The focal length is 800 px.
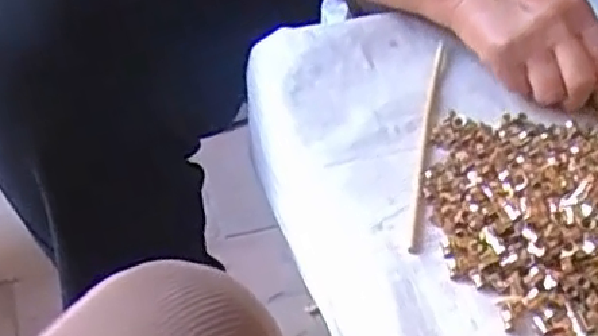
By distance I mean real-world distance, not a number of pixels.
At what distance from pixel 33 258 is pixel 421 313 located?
0.669 meters

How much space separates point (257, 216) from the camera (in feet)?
3.561

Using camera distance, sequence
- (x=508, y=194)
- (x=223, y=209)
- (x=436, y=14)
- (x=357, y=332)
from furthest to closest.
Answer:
(x=223, y=209) > (x=436, y=14) > (x=508, y=194) > (x=357, y=332)

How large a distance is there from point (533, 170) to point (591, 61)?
0.336 feet

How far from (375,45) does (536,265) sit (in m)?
0.245

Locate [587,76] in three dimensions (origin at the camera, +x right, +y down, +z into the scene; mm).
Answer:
(199, -63, 543)

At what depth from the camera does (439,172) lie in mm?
520

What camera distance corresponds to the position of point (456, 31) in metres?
0.595

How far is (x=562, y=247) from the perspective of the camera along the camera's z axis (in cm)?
45.3

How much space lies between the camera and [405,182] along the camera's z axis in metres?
0.515

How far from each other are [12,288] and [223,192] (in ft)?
0.916

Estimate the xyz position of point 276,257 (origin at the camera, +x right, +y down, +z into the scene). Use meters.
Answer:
(-0.029, 0.112, 1.003)

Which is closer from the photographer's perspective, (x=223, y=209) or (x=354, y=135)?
(x=354, y=135)

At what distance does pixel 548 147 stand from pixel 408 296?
148 millimetres

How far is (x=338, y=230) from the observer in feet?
1.630

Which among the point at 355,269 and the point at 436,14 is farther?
the point at 436,14

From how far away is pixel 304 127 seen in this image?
55.6 centimetres

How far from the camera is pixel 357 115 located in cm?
56.5

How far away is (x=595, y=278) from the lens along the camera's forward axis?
0.442 metres

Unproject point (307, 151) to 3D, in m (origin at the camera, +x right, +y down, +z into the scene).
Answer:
(0.006, -0.011, 0.538)

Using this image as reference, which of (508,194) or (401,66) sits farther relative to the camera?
(401,66)

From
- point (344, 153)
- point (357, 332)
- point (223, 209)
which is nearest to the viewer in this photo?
point (357, 332)

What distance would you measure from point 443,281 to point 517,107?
0.652 feet
